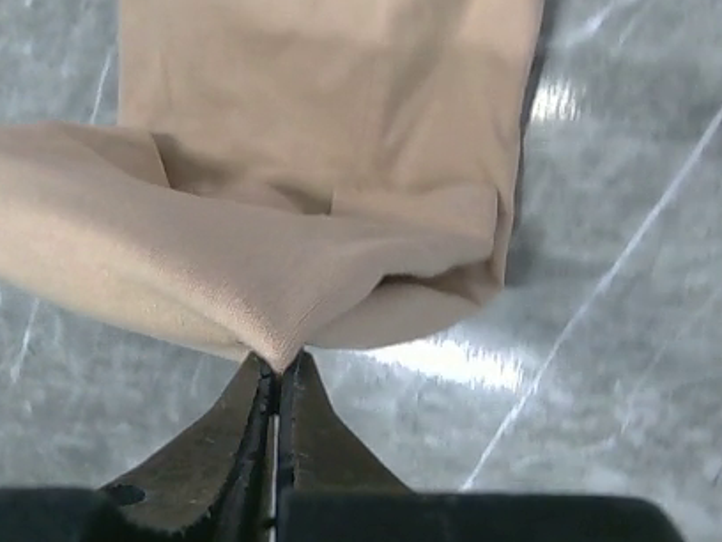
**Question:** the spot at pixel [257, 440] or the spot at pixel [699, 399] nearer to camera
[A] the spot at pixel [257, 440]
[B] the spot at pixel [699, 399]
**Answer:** [A]

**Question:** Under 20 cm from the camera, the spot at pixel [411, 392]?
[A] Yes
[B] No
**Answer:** [B]

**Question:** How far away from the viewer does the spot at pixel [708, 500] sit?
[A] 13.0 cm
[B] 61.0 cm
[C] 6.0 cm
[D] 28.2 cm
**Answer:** [D]

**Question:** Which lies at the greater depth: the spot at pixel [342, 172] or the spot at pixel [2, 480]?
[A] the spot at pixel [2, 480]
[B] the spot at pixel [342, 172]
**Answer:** [A]

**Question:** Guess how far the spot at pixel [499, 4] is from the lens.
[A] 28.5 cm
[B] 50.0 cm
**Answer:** [A]

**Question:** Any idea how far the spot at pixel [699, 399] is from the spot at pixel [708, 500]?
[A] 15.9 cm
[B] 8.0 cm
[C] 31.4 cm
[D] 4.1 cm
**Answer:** [D]

